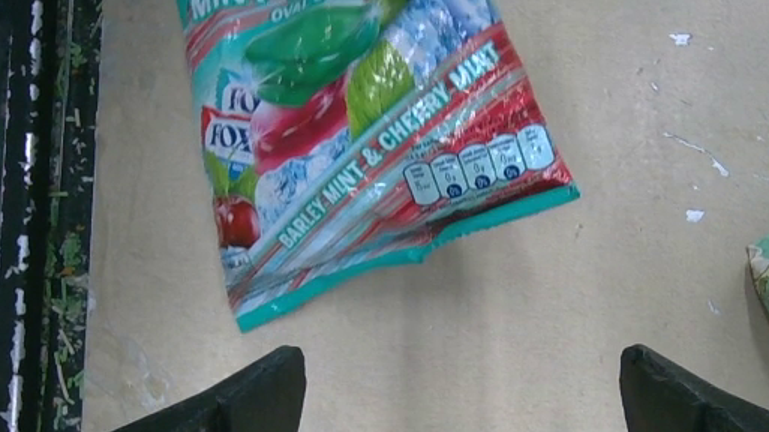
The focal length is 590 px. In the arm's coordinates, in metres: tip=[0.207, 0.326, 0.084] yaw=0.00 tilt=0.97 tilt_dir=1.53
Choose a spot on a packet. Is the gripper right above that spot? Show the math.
Packet: at (374, 134)
Where the gripper would land: (451, 352)
Offset right in the picture: about -0.025 m
Offset up in the picture: about 0.063 m
Picture right, in the arm's axes = (cos(yaw), sin(yaw)) = (cos(0.00), sin(0.00)) = (1.000, 0.000)
Picture up, in the arm's axes = (-sin(yaw), cos(yaw)) = (0.000, 1.000)
Move = offset right * picture right + offset up * picture up = -0.025 * (1.000, 0.000) + 0.063 * (0.000, 1.000) = (-0.025, 0.063) m
Target = tip + move = (0.207, 0.326) + (-0.025, 0.063) = (0.182, 0.389) m
Distance to move = sqrt((-0.025)^2 + 0.063^2) = 0.068 m
Lined up (within 0.02 m)? 0.068 >= 0.02, so no
